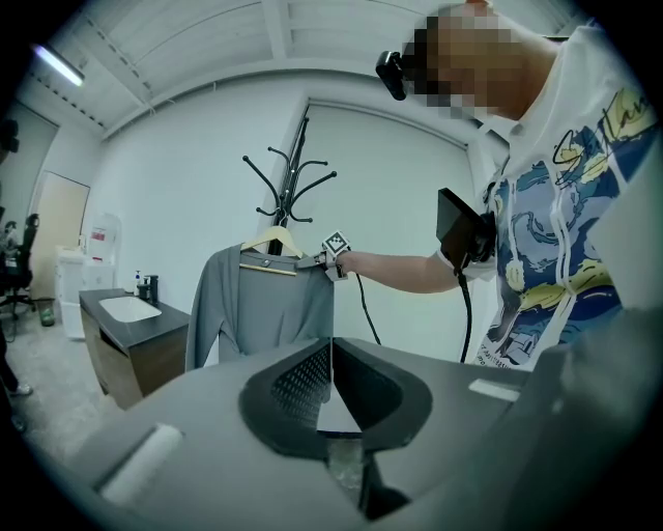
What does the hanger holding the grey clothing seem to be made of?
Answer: It seems to be made of light-coloured wood.
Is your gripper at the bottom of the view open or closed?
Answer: I can't tell for sure, because the view doesn't clearly show whether the jaws are apart.
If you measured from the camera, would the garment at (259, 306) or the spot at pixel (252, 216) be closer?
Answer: the garment at (259, 306)
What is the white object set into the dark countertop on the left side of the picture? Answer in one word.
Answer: Sink
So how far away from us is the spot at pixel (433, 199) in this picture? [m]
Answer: about 1.003 metres
